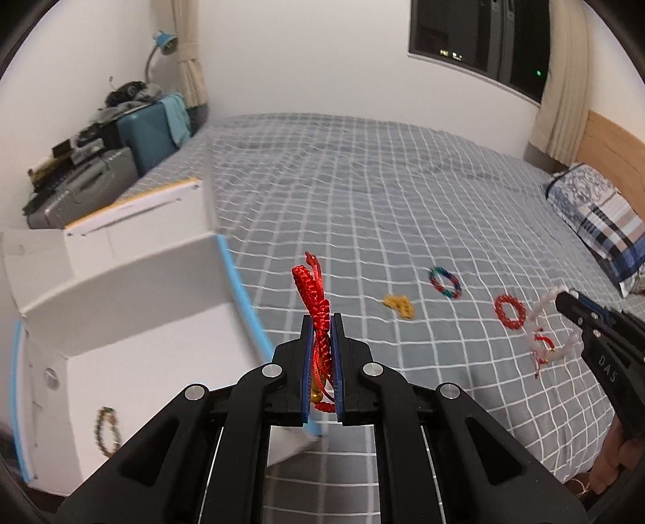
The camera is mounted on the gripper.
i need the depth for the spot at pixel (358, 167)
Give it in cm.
74.2
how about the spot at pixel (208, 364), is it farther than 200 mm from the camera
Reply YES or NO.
YES.
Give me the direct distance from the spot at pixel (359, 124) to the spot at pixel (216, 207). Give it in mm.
765
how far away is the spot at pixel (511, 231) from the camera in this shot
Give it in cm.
54.7
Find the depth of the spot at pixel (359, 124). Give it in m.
0.956
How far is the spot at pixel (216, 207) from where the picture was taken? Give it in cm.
52.8
